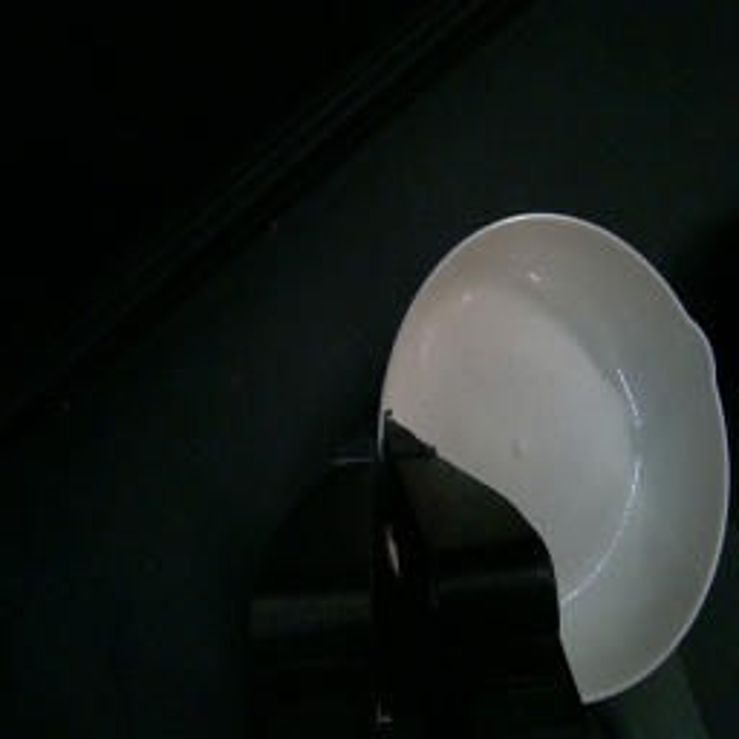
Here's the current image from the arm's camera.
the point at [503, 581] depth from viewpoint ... 7.2 cm
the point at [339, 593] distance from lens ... 7.1 cm
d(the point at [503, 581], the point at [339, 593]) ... 2.6 cm
